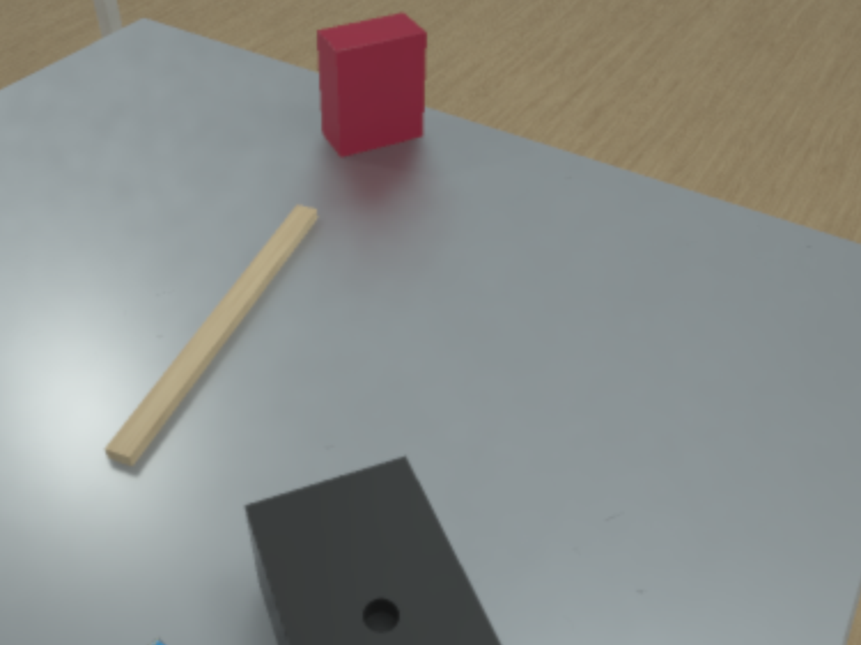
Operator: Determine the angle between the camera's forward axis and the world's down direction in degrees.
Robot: 47°
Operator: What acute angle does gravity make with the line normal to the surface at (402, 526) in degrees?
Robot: 0°
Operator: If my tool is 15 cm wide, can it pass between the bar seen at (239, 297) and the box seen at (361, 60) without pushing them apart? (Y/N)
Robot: N
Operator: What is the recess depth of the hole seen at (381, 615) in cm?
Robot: 1 cm
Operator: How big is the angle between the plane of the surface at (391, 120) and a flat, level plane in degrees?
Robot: 90°
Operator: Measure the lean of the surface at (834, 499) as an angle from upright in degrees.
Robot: 90°
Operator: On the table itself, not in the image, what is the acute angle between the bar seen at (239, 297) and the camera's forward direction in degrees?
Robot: 17°
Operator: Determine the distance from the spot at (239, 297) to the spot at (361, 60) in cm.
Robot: 19 cm
